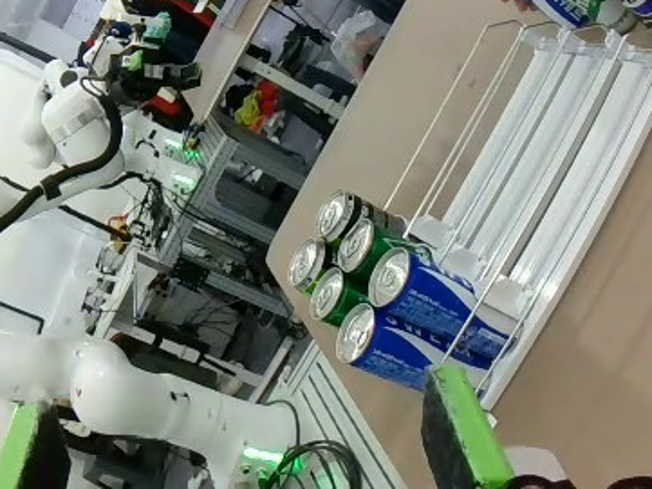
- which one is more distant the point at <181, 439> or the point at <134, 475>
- The point at <134, 475> is deeper.
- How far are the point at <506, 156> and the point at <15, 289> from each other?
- ~3499 mm
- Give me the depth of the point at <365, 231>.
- I'd say 591 mm.
